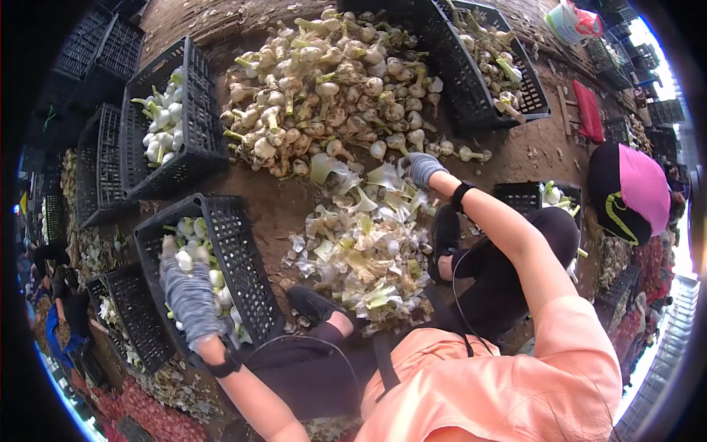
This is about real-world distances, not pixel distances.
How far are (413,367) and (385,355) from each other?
71 millimetres

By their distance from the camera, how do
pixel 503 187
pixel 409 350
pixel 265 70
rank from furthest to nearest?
pixel 503 187 → pixel 265 70 → pixel 409 350

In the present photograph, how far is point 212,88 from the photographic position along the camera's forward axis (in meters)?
0.55

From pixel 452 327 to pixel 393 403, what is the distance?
0.753ft

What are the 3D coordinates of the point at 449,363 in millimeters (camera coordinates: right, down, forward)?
(130, 205, 271)

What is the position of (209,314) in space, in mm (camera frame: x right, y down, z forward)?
(-193, 114, 223)

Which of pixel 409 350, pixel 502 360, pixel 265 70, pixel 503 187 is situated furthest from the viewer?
pixel 503 187

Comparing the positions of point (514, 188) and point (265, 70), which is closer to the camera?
point (265, 70)

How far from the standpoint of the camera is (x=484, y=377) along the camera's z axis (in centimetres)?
19.0

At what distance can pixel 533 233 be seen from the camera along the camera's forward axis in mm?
267

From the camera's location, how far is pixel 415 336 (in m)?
0.41

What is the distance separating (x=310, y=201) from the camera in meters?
0.66

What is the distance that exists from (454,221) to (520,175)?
1.368 feet

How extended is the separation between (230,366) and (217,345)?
0.04 meters

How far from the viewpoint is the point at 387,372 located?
373 mm

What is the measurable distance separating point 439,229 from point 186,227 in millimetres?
737

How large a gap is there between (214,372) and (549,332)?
1.368ft

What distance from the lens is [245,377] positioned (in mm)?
236

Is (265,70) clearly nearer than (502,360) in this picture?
No

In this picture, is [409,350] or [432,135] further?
[432,135]

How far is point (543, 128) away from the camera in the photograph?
2.450ft

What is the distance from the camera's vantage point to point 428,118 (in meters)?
0.66

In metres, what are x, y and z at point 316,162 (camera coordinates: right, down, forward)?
(-0.124, -0.172, 0.600)
